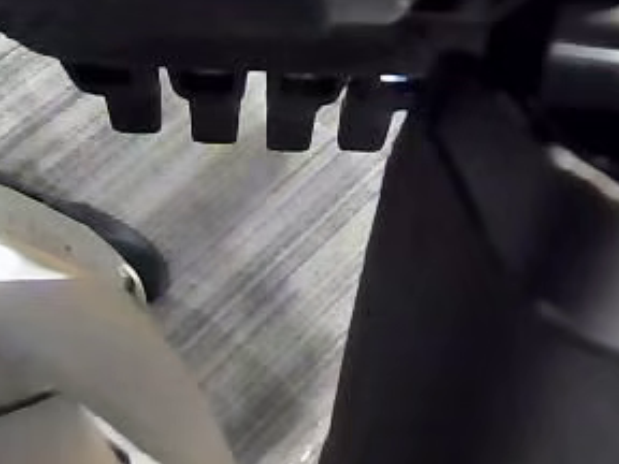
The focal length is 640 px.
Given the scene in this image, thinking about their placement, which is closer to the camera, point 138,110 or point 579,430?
point 579,430

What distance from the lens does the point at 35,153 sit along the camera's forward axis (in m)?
0.538

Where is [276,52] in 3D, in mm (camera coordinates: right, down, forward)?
(-4, -22, 76)

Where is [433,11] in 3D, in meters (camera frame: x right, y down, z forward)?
(0.012, -0.021, 0.061)

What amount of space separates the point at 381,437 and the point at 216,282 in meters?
0.530

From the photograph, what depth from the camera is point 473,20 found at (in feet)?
0.203

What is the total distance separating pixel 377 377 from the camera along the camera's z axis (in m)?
0.071

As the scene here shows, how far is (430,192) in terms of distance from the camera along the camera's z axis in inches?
2.57

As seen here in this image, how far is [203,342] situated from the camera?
0.590m

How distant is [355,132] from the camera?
132 mm

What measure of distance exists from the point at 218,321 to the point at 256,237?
0.085m

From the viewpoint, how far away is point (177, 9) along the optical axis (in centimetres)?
6.2

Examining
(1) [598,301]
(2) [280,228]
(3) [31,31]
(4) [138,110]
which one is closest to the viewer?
(1) [598,301]

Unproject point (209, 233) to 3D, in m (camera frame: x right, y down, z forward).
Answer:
(-0.092, 0.001, 0.585)

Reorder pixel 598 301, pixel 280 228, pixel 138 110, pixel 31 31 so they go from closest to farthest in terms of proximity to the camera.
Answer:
pixel 598 301 → pixel 31 31 → pixel 138 110 → pixel 280 228

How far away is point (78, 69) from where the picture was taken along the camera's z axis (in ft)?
0.307

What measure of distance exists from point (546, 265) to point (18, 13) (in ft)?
0.183

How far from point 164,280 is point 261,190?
12.1cm

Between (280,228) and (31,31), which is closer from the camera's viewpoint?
(31,31)

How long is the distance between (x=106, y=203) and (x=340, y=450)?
515 mm

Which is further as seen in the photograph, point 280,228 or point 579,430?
point 280,228

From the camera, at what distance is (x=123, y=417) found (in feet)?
0.324

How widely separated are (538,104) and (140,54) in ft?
0.157
